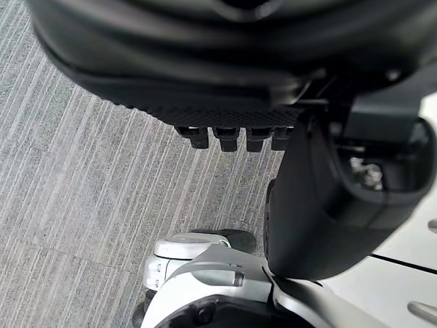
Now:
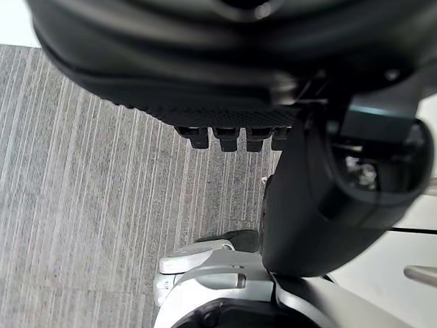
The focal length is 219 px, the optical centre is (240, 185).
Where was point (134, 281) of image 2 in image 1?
[121, 257]
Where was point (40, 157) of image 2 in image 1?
[55, 114]
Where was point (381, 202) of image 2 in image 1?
on the gripper
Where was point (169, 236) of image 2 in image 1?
[165, 220]
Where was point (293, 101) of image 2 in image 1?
on the gripper
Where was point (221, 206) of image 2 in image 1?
[223, 202]
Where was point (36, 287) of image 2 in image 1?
[23, 242]
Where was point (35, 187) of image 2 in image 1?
[44, 143]
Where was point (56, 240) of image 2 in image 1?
[53, 200]
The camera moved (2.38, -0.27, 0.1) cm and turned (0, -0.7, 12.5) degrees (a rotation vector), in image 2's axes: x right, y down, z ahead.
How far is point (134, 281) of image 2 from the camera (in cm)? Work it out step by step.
In image 1: (121, 257)
Lens distortion: small
Corrected for the turn = (121, 257) rotated by (0, 0.7, -12.5) degrees = (143, 280)
Shift in x = 143 − 134 = 9 px, too small to triangulate
Depth by eye ≈ 58.5 cm
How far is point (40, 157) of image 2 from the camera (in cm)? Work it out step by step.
In image 1: (55, 114)
Lens distortion: small
Corrected for the turn = (55, 114) rotated by (0, 0.7, -12.5) degrees = (49, 156)
Shift in x = 49 − 40 = 9 px, too small to triangulate
Depth by eye ≈ 59.1 cm
